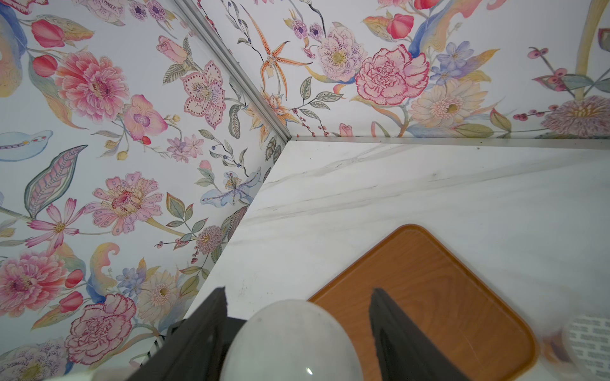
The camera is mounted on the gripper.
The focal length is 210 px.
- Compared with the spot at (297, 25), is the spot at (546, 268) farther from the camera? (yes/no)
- no
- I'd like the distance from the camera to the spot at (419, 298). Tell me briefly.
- Around 35 centimeters.
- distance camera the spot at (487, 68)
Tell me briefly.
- It's about 36 centimeters away.
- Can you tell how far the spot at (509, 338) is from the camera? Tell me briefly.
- I'd say 28 centimeters.
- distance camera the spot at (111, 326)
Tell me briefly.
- Approximately 56 centimeters.
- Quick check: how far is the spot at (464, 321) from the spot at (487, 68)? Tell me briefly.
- roughly 38 centimeters
